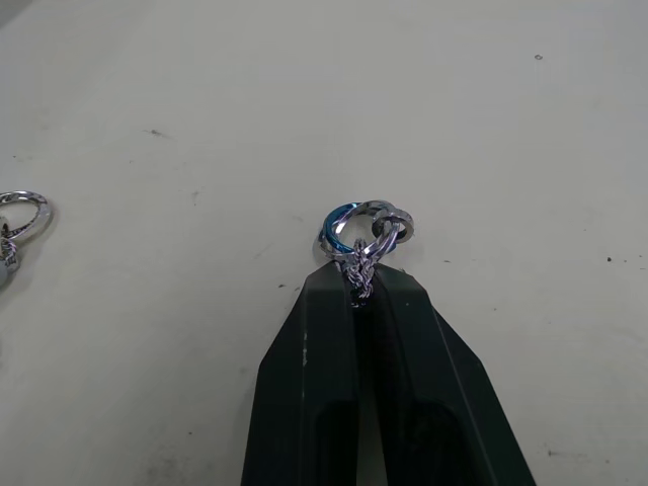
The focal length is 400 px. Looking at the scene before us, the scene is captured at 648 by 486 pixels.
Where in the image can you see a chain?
(362, 234)

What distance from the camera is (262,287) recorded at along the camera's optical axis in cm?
10.0

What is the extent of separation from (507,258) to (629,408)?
0.043 meters

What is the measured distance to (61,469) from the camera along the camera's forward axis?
2.95 inches

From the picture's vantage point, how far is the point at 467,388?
62 mm

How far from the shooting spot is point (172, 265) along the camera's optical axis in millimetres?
102

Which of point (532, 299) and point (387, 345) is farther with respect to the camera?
point (532, 299)

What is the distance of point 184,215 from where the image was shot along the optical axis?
11.1cm

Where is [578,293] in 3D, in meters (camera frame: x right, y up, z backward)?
(0.069, -0.014, -0.106)

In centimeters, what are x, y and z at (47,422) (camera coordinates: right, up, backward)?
(-5.5, -3.7, -7.9)

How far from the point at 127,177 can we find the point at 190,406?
0.071m

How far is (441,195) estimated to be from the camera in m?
0.122

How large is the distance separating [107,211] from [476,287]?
0.336ft

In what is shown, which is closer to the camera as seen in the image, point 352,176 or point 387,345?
point 387,345

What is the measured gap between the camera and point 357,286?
95mm

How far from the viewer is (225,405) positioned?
8.4 centimetres

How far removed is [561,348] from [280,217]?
80 millimetres

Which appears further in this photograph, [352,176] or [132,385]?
[352,176]
